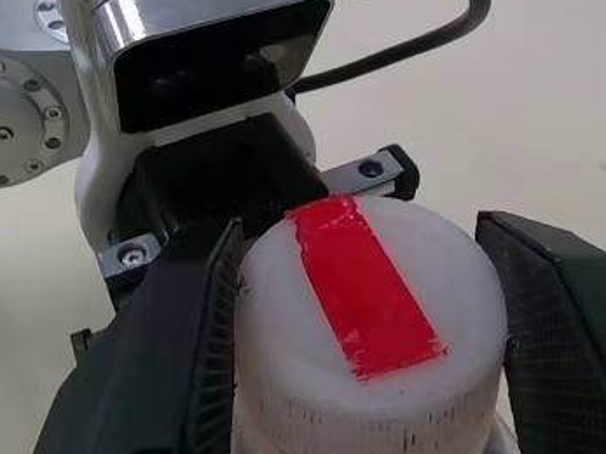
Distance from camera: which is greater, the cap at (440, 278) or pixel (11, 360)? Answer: pixel (11, 360)
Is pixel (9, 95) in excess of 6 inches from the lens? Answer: Yes.
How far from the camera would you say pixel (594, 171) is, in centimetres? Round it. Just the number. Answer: 39
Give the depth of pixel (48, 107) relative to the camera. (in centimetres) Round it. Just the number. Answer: 22
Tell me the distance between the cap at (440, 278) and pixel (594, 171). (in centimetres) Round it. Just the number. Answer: 33
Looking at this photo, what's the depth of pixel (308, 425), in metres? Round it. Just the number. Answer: 0.09
